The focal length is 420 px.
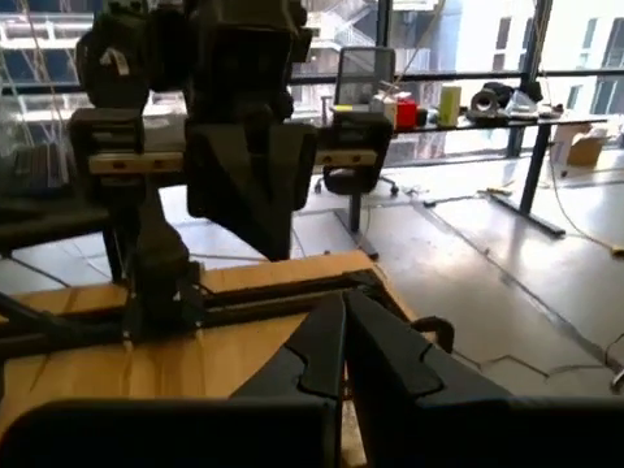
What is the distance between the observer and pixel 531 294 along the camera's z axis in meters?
2.268

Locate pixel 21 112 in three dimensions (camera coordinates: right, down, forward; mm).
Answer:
(-2148, -897, 3062)

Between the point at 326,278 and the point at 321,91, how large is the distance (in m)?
3.064

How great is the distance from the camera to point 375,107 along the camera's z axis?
7.452 feet

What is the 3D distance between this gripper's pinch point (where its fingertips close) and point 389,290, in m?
0.660

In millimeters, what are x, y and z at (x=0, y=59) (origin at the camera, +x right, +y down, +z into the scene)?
(-2211, -1240, 2935)

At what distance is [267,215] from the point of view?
20.2cm

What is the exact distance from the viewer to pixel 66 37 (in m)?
2.966

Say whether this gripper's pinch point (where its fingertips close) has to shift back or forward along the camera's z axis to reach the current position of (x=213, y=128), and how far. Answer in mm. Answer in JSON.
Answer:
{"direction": "forward", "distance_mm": 109}

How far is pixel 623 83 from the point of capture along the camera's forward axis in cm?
446.0

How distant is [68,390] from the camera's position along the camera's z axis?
0.558m

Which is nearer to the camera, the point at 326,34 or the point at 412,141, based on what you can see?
the point at 326,34

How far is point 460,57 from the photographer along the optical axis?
374.9 cm

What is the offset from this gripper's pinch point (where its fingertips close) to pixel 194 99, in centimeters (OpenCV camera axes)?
(-7.7, -9.5, 12.9)

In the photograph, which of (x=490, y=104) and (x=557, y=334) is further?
(x=490, y=104)

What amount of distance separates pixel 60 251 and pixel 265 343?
237.1 centimetres

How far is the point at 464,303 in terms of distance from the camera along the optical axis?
2.193 m

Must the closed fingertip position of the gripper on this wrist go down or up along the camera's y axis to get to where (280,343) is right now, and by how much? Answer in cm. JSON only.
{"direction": "down", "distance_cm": 15.1}

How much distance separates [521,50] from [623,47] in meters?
1.311

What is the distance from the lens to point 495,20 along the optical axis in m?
3.709

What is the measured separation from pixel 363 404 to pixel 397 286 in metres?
2.292

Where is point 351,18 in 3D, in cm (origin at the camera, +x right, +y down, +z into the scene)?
(32.0, -174.1, 339.5)

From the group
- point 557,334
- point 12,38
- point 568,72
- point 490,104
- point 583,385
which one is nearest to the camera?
point 583,385

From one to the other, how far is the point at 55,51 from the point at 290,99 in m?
3.513

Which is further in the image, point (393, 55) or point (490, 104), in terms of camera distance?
point (393, 55)

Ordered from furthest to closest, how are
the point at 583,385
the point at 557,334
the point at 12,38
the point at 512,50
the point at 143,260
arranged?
the point at 512,50
the point at 12,38
the point at 557,334
the point at 583,385
the point at 143,260

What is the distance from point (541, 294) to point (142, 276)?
2.234 metres
